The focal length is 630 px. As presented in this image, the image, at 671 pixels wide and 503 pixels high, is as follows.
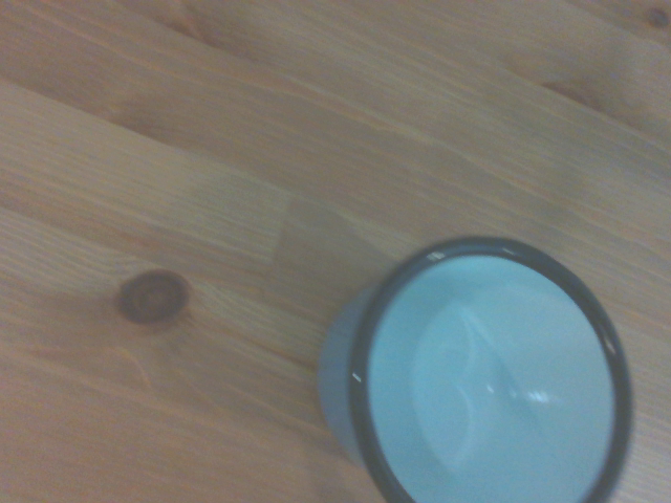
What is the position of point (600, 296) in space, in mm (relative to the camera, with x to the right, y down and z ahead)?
(122, 17, 292)

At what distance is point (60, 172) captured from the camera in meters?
0.250

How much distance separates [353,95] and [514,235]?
0.312ft

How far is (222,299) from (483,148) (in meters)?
0.136

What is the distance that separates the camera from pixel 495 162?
29.0 centimetres

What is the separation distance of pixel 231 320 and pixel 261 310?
0.042ft

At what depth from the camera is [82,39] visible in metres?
0.259

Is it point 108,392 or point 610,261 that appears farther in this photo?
point 610,261

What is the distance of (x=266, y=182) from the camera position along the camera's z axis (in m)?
0.267

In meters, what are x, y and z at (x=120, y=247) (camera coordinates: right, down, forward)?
(-0.084, -0.004, 0.251)

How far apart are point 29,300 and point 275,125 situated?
0.119m

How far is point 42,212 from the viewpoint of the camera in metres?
0.247

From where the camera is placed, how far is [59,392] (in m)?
0.240

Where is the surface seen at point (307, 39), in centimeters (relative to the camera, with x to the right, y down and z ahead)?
(-1.1, -9.6, 27.9)

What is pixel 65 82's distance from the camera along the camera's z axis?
0.255 m

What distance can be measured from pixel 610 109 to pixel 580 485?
7.37 inches

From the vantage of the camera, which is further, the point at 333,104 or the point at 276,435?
the point at 333,104

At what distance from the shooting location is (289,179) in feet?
0.882

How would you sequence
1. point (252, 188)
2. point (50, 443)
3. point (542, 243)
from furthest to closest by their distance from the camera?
point (542, 243), point (252, 188), point (50, 443)

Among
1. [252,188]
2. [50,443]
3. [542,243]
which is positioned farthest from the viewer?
[542,243]

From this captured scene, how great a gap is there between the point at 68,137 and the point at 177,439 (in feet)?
0.414

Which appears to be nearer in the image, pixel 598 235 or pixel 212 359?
pixel 212 359

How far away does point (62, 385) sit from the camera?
0.789 ft
